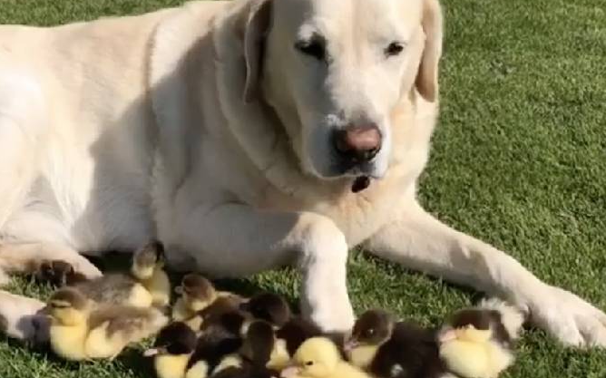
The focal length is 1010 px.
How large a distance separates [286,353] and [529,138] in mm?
2270

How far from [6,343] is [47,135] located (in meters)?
0.97

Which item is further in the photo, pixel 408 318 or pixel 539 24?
pixel 539 24

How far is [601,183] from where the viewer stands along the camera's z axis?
4.00 m

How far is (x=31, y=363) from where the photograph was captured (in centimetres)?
284

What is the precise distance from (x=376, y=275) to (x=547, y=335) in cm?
69

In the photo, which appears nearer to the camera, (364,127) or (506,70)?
(364,127)

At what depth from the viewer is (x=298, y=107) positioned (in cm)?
312

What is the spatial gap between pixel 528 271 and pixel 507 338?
1.84 feet

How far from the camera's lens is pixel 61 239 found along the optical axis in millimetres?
3746

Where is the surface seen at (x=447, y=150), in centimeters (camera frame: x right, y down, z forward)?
(64, -17, 444)

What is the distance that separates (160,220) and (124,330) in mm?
817

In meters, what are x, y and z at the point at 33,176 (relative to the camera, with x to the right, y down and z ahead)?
(-0.99, -0.05, 3.69)

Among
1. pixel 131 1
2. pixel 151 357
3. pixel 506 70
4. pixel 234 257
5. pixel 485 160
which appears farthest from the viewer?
pixel 131 1

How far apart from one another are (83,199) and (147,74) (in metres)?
0.52

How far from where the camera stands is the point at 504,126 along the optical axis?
466cm

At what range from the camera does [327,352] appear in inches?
98.7

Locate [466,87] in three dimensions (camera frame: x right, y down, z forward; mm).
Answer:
(841, -522, 5187)

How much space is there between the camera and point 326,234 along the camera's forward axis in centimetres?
310

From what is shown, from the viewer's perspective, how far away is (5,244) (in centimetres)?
363

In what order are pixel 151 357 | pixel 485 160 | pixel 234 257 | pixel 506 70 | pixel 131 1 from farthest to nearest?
1. pixel 131 1
2. pixel 506 70
3. pixel 485 160
4. pixel 234 257
5. pixel 151 357

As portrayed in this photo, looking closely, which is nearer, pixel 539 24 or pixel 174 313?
pixel 174 313

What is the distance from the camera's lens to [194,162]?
358cm
